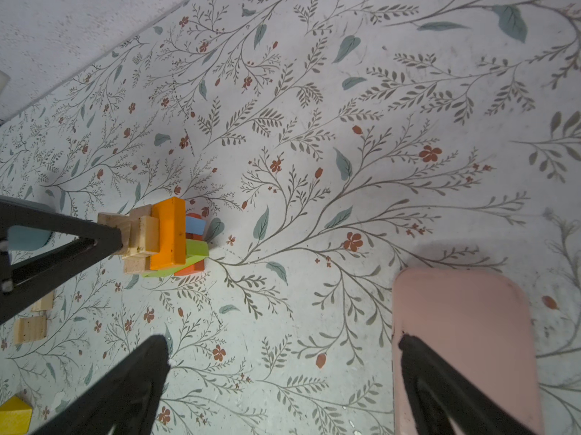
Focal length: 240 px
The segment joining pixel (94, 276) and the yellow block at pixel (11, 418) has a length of 20.0 cm.
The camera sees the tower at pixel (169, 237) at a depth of 21.0 cm.
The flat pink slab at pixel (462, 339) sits 14.4 cm from the camera.
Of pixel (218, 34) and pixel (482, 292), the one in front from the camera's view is pixel (482, 292).
